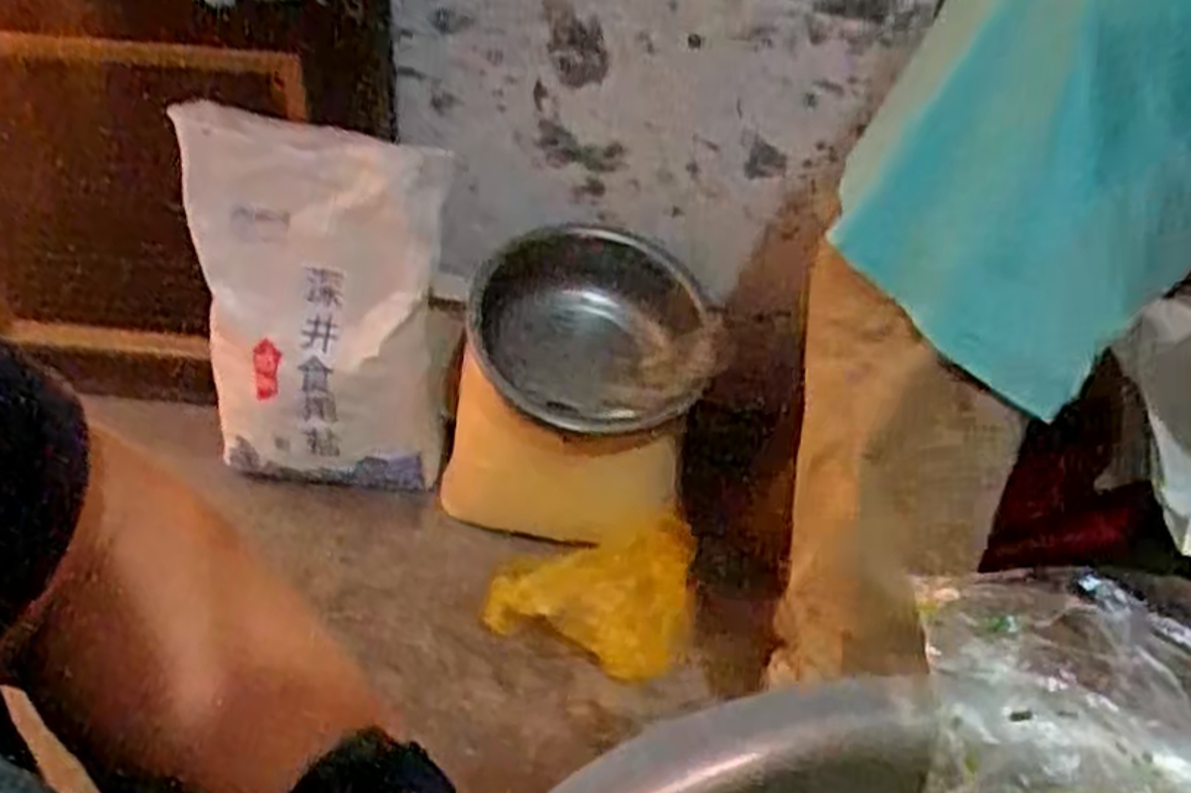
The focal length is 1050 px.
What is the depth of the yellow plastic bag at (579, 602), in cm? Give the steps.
Edges: (483, 601), (693, 600)
Real size ≈ 28.7 cm
Apparent size = √((693 - 483)² + (601 - 600)²) = 210 px
Depth = focal length × real size / apparent size = 1050 × 28.7 / 210 = 143.5 cm
